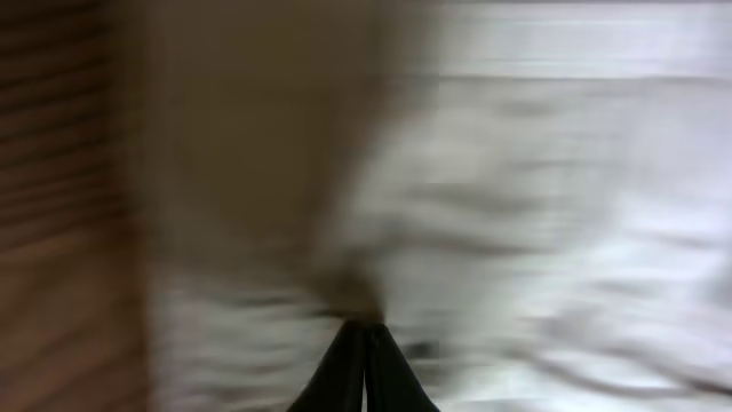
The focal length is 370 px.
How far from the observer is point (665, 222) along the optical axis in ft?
0.327

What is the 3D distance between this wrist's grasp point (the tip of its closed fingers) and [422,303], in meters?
0.020

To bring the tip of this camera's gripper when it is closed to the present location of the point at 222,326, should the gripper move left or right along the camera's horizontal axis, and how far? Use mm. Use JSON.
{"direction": "left", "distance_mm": 40}

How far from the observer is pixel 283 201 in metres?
0.090

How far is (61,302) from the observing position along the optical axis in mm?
100

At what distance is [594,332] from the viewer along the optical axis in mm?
112

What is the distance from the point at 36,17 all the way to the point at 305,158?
5.8 centimetres

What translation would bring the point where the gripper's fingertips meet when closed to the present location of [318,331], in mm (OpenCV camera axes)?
(-13, 2, 11)

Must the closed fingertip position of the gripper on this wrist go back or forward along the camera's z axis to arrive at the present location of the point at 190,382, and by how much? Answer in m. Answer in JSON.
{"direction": "forward", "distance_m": 0.018}

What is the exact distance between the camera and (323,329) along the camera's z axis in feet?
0.348

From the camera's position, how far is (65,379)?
0.369 feet

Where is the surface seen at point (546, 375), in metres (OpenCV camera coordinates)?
(0.057, 0.054, 0.118)

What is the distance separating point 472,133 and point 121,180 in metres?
0.083

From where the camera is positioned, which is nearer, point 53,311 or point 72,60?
point 72,60

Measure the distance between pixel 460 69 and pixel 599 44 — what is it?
0.103ft

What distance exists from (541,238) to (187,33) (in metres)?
0.096

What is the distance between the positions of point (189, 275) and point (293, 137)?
47 millimetres

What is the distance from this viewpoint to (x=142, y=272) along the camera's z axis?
0.320 feet

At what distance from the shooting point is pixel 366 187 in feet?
0.295

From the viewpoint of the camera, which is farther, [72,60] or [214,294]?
[214,294]

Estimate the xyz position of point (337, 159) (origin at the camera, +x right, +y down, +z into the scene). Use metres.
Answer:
(-0.007, -0.011, 0.087)

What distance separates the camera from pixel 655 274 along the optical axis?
0.106 metres

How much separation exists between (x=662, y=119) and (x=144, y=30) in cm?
11.8

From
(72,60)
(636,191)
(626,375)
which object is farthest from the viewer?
(626,375)

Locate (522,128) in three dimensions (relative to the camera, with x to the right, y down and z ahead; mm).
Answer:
(36, -19, 87)

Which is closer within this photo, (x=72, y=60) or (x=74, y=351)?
(x=72, y=60)

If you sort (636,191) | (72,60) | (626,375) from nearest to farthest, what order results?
(72,60), (636,191), (626,375)
